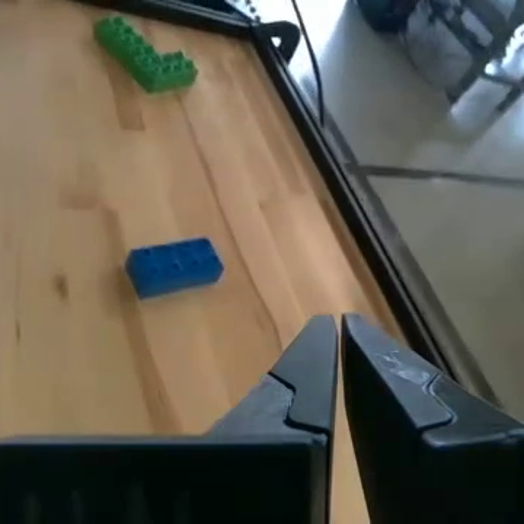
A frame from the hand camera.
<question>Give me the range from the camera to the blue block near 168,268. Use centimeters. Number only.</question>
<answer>34.0</answer>
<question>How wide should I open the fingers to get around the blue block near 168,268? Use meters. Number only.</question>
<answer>0.035</answer>
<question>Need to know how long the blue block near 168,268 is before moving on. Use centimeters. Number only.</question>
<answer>6.6</answer>
